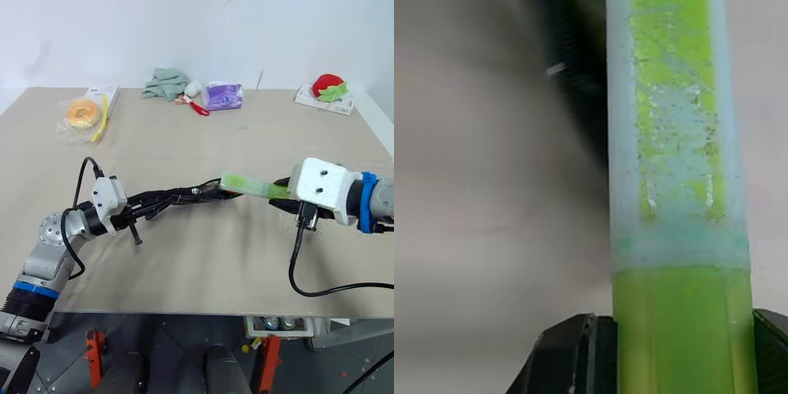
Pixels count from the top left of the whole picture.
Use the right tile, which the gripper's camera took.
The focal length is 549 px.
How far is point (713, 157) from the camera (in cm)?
10.1
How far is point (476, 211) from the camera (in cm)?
22.8
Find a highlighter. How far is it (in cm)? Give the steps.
Location: (672, 192)
Edge pixels: (611, 209), (744, 204)
Span in the image = √((744 − 611)² + (209 − 204)²) = 133 px
True span ≈ 2.4 cm
Depth = focal length × true span / span in the image = 549 × 2.4 / 133 = 9.9 cm
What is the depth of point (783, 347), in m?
0.079
